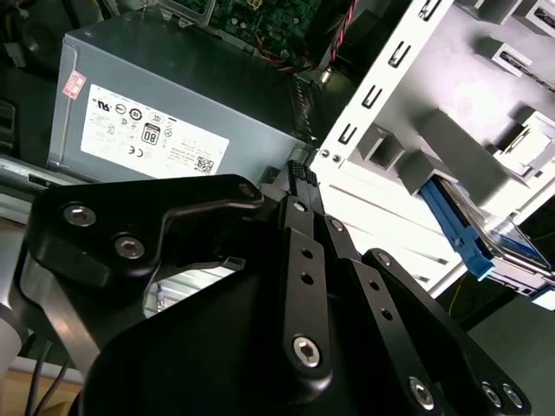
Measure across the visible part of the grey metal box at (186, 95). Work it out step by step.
Real span ≈ 14.9 cm
Edges: (57, 94), (290, 96)
Apparent span = √((290 − 57)² + (96 − 94)²) = 233 px
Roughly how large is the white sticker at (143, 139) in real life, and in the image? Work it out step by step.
Real span ≈ 7.8 cm
Edges: (86, 116), (216, 170)
Apparent span = √((216 − 86)² + (170 − 116)²) = 141 px
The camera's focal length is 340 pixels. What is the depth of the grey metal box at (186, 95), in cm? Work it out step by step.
Distance from the camera = focal length × real span / apparent span = 340 × 14.9 / 233 = 21.7 cm
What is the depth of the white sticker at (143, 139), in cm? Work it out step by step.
Distance from the camera = focal length × real span / apparent span = 340 × 7.8 / 141 = 18.8 cm
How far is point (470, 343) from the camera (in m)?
0.093
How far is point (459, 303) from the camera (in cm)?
179.5
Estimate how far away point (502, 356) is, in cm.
174.1
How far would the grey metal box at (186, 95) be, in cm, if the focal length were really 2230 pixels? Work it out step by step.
Distance from the camera = focal length × real span / apparent span = 2230 × 14.9 / 233 = 142.6 cm
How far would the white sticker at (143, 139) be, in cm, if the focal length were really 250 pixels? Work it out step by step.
Distance from the camera = focal length × real span / apparent span = 250 × 7.8 / 141 = 13.8 cm
